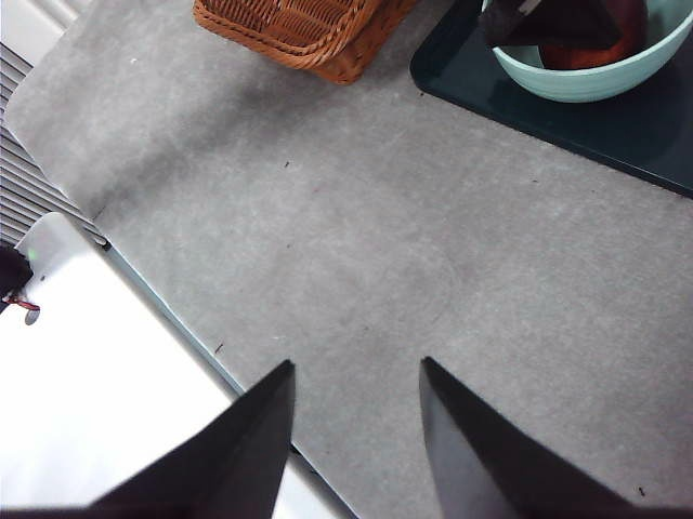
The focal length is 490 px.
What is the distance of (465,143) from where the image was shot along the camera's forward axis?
344 millimetres

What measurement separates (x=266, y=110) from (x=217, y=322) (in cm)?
19.8

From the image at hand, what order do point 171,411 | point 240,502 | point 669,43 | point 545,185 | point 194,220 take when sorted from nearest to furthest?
point 240,502 → point 669,43 → point 545,185 → point 171,411 → point 194,220

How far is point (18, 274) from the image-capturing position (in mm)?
477

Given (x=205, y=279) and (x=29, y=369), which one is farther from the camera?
(x=29, y=369)

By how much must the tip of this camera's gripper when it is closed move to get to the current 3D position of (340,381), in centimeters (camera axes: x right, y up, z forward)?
(-1.0, -4.9, 18.9)

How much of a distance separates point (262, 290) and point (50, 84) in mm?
487

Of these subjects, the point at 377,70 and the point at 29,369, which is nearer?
the point at 377,70

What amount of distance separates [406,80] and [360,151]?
7.0cm

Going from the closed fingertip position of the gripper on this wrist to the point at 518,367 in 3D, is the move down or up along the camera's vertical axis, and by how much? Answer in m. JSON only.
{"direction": "down", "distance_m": 0.031}

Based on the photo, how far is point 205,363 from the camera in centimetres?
36.4

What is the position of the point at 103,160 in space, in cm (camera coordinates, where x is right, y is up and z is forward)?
(-26.4, 10.3, 51.5)

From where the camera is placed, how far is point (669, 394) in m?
0.241

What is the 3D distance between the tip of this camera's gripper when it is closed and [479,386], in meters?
0.175

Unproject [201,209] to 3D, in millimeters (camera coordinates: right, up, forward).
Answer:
(-134, 43, 427)

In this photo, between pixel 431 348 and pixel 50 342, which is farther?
pixel 50 342

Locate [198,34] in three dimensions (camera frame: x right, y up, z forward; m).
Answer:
(-0.171, 0.245, 0.535)

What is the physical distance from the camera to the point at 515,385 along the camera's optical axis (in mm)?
270

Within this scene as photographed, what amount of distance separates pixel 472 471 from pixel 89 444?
15.07 inches

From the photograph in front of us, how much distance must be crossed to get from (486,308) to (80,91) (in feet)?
1.831

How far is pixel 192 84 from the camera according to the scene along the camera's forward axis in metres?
0.504

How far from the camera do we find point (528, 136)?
0.326m

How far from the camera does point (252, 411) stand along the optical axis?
0.093m

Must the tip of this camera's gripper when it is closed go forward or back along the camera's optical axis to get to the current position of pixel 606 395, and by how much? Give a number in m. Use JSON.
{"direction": "forward", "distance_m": 0.128}

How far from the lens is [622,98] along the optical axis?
0.307 metres

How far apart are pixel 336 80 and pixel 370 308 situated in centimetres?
20.5

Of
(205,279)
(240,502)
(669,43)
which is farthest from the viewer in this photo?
(205,279)
